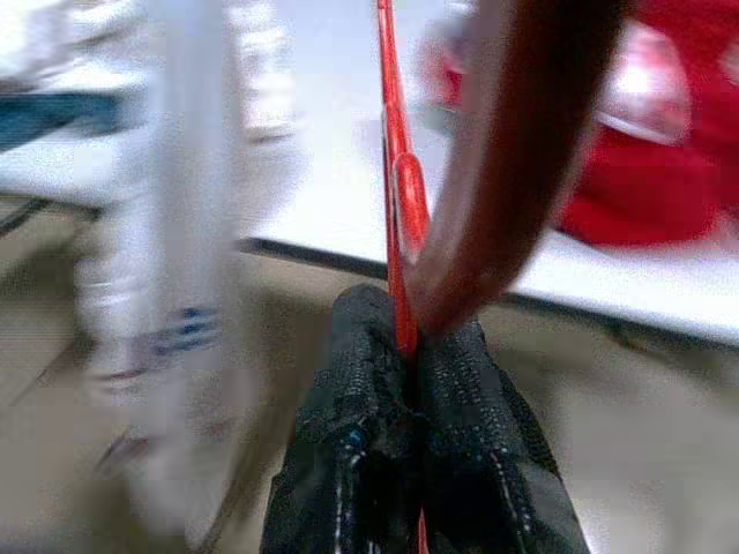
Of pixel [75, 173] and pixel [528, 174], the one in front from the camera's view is pixel [528, 174].
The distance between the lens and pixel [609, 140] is 30.0 cm.
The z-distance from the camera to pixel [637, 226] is 31.0 cm.
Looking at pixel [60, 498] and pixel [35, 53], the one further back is pixel [60, 498].
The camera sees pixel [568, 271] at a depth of 30.3 cm.
